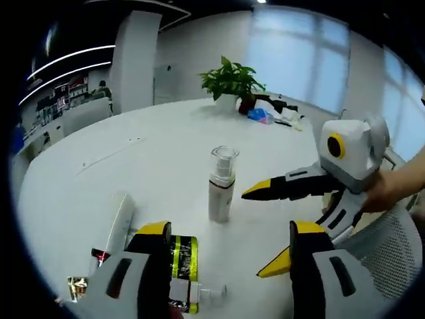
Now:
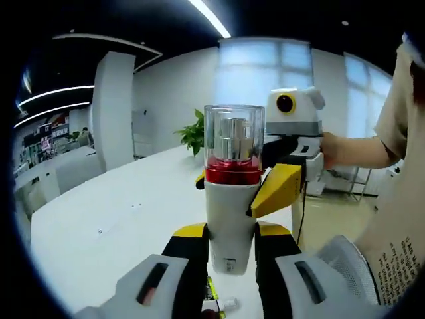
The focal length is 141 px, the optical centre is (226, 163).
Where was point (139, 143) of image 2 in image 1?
[160, 98]
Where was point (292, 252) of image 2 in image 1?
on the gripper
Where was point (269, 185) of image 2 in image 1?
moved
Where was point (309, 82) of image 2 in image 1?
[346, 62]
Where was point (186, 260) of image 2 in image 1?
on the gripper
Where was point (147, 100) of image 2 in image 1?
[172, 57]
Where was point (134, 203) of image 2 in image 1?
[133, 138]
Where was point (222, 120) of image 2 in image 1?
moved
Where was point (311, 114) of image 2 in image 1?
moved
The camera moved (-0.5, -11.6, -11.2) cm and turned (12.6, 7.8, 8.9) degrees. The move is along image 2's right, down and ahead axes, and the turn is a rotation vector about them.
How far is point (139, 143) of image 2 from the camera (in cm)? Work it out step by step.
Match in image 1: (160, 98)
Lens distortion: too large to triangulate
Depth ~ 289.4 cm
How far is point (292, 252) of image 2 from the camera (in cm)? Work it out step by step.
Match in image 1: it moves with the camera, so can't triangulate
Depth ~ 6.1 cm
